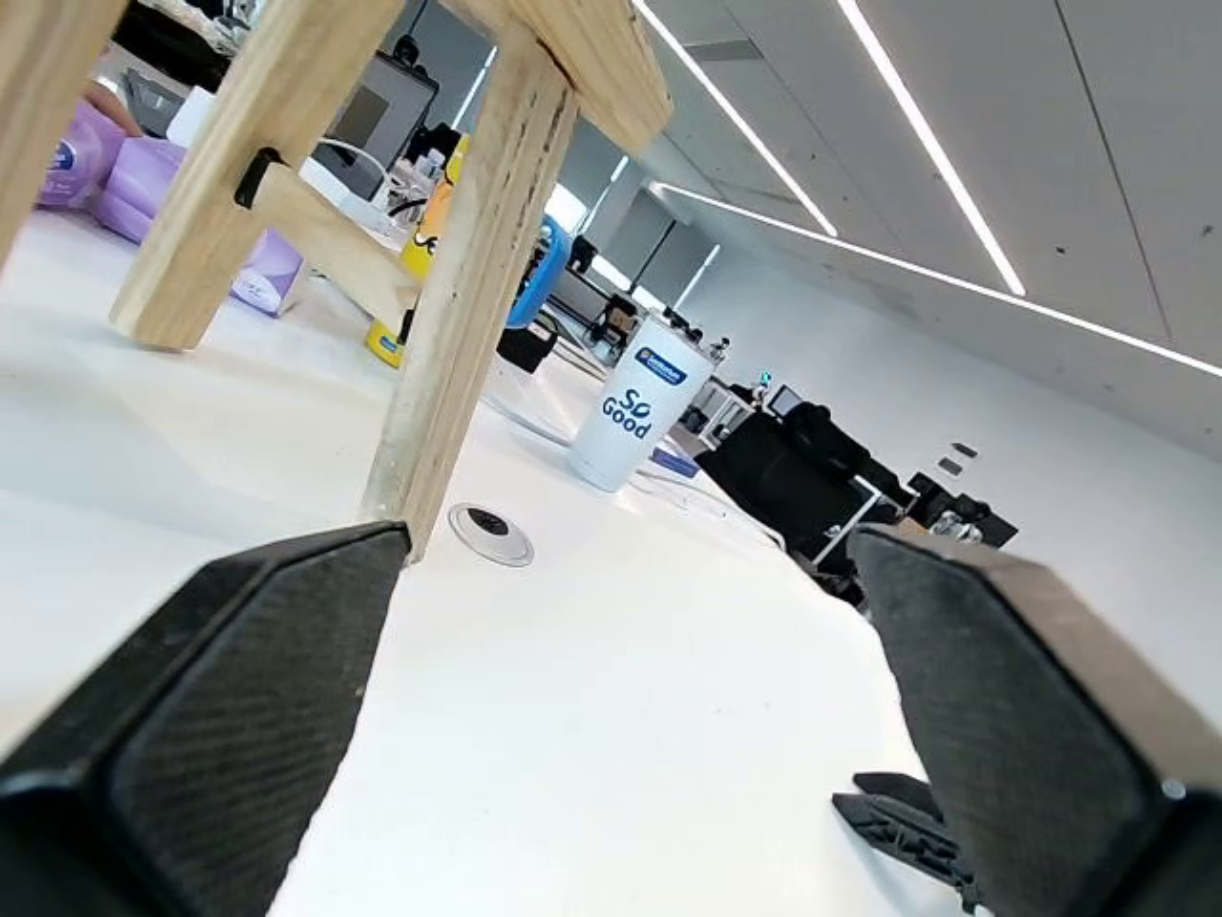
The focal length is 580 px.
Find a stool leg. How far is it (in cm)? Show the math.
Position in the image: (468, 287)
Edge pixels: (426, 281), (508, 306)
Span in pixels = √((508 − 426)² + (306 − 281)²) = 86 px
Real span ≈ 3.1 cm
Depth = focal length × real span / span in pixels = 580 × 3.1 / 86 = 20.9 cm
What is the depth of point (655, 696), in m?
0.311
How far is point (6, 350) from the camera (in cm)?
23.3
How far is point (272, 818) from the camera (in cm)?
6.2
